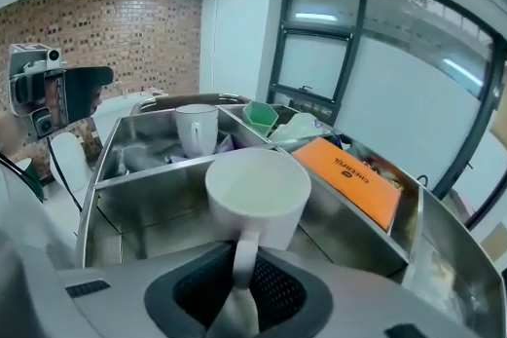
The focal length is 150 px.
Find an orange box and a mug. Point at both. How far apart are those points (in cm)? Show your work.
Orange box: at (373, 193), depth ≈ 14.1 cm
Mug: at (198, 120), depth ≈ 22.7 cm
Gap across the image ≈ 25.3 cm
Depth gap = 22.7 − 14.1 = 8.6 cm
Distance = √(gap across the image² + depth gap²) = √(25.3² + 8.6²) = 26.7 cm
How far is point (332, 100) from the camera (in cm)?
149.8
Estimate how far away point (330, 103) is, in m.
1.523
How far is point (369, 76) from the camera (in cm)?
115.0
